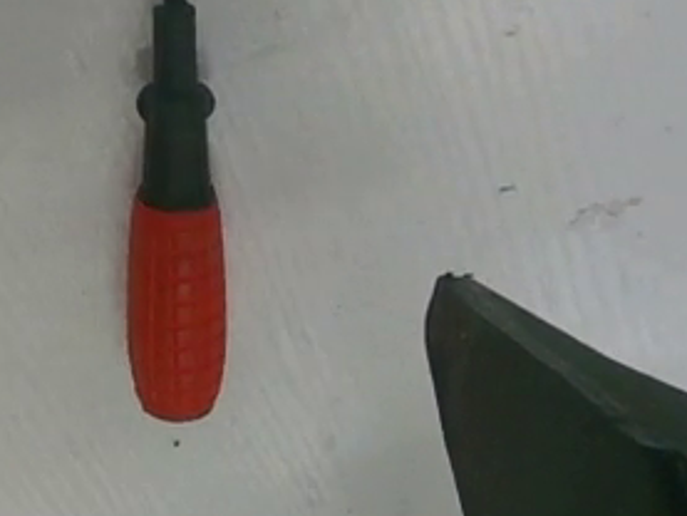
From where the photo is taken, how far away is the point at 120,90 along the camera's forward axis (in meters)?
0.231

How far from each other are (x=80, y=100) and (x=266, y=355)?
0.083m

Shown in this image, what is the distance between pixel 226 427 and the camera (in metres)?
0.284

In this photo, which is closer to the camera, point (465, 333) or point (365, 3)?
point (465, 333)

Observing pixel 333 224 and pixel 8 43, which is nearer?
pixel 8 43

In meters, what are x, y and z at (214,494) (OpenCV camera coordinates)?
(-0.036, 0.064, 0.296)

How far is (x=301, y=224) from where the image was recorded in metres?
0.256

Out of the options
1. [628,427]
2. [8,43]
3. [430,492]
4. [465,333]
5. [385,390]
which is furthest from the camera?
[430,492]

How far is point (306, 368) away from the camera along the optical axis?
0.912ft

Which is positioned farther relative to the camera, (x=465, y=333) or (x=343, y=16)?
(x=343, y=16)

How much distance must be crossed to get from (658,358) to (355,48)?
0.119 metres

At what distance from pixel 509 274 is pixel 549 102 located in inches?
1.78

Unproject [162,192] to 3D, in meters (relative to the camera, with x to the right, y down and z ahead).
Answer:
(-0.040, -0.014, 0.235)

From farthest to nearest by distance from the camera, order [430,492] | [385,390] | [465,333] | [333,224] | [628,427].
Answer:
[430,492] → [385,390] → [333,224] → [465,333] → [628,427]

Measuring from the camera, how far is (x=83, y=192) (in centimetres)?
24.2

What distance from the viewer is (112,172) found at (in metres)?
0.241

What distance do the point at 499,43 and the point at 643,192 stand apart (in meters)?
0.054

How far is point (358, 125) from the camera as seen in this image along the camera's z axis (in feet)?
0.805

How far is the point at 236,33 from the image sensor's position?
9.02 inches

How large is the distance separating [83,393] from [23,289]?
0.113ft

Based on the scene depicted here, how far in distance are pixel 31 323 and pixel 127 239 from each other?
0.112 feet

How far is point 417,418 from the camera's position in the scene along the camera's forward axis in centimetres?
29.2

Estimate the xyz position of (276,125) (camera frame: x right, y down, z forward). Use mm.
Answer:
(-16, -30, 242)
